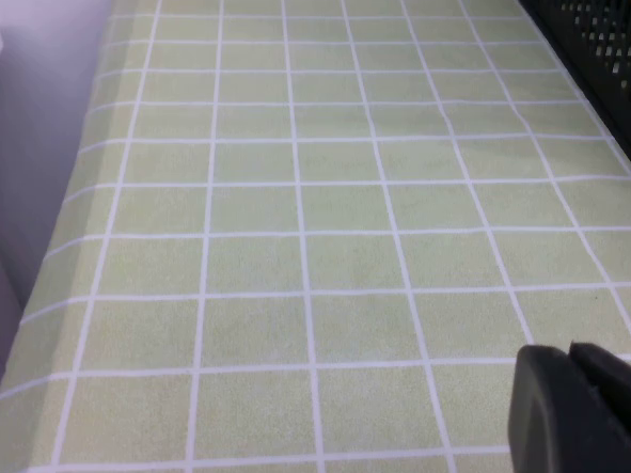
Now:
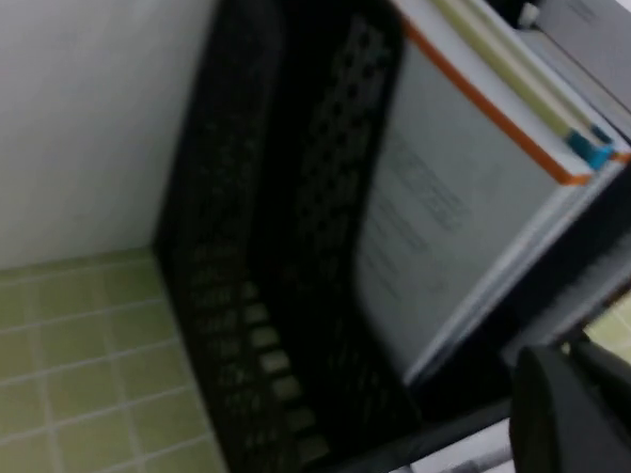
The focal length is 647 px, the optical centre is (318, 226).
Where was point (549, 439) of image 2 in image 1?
on the gripper
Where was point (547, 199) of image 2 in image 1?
out of view
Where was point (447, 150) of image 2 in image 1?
out of view
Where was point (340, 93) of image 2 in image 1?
out of view
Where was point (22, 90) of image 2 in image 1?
out of view
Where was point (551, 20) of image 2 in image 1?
out of view
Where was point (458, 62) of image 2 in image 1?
out of view
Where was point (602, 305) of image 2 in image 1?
out of view
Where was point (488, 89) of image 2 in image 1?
out of view
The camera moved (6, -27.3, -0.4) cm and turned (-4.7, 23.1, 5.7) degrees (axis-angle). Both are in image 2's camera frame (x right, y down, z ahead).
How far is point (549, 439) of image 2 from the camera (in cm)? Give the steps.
In image 1: it moves with the camera, so can't triangulate
Depth by eye ≈ 9.0 cm
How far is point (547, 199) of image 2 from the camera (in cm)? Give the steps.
In image 1: out of view, so can't triangulate
Depth by eye ≈ 30.4 cm
